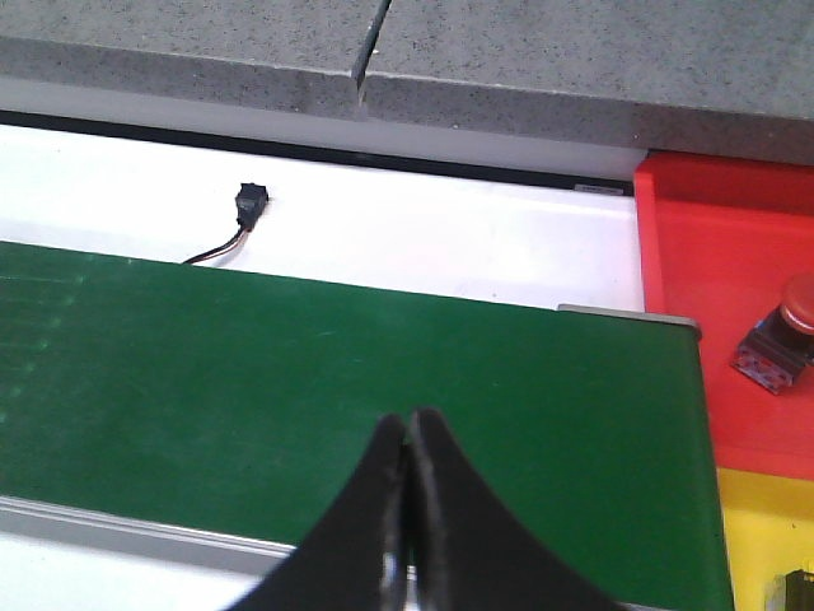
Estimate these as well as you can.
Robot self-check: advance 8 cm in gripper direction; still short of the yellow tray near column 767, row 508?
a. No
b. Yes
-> b.
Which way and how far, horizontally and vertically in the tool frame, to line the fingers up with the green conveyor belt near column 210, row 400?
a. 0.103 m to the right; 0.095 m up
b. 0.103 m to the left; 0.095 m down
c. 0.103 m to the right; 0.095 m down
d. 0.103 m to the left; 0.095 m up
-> b.
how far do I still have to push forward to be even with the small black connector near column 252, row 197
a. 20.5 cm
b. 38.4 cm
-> b.
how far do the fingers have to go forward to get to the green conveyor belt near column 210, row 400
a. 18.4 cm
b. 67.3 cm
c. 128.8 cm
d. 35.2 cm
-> a.
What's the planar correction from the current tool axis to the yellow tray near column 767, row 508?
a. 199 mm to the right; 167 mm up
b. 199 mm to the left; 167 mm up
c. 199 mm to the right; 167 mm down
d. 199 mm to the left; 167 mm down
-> c.
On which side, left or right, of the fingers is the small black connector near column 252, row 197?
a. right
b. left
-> b.
